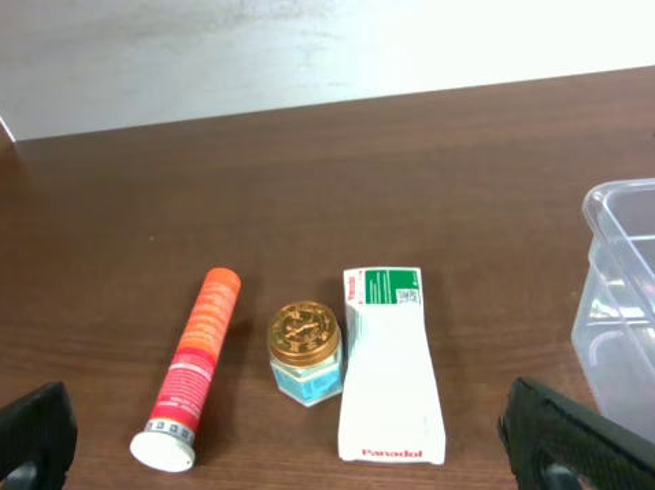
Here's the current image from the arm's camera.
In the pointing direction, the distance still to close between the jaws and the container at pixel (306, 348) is 12 cm.
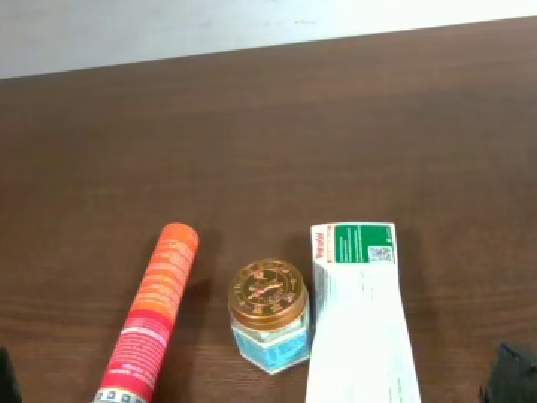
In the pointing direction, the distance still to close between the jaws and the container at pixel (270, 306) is 12 cm.
